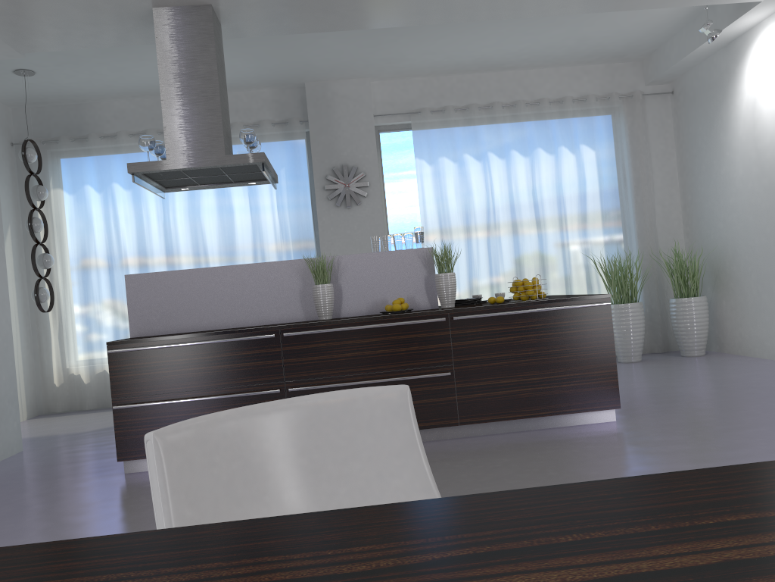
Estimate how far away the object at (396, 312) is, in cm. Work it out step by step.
Edges: (383, 310), (412, 310)
Real size ≈ 20.5 cm
Apparent size = 412 − 383 = 29 px
Focal length ≈ 670 px
Depth = focal length × real size / apparent size = 670 × 20.5 / 29 = 473.6 cm
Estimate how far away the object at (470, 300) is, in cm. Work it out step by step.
Edges: (455, 301), (482, 301)
Real size ≈ 20.5 cm
Apparent size = 482 − 455 = 27 px
Depth = focal length × real size / apparent size = 670 × 20.5 / 27 = 508.7 cm
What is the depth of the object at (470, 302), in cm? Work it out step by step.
Edges: (455, 302), (482, 301)
Real size ≈ 20.5 cm
Apparent size = √((482 − 455)² + (302 − 301)²) = 27 px
Depth = focal length × real size / apparent size = 670 × 20.5 / 27 = 508.7 cm
